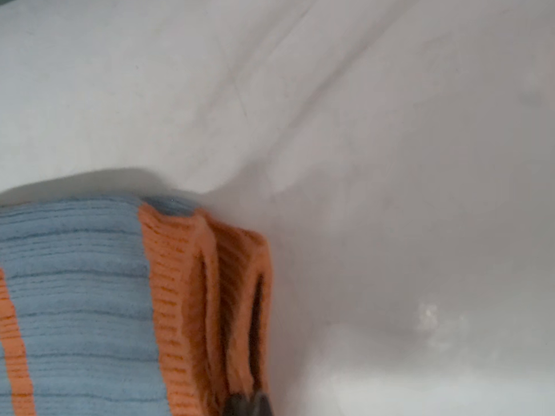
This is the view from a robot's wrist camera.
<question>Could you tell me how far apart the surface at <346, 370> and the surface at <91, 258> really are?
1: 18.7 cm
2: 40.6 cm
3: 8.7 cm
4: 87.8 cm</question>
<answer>3</answer>
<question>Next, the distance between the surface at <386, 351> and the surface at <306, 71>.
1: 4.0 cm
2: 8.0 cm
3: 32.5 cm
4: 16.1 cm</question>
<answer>2</answer>
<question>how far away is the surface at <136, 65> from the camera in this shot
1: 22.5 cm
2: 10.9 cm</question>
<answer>2</answer>
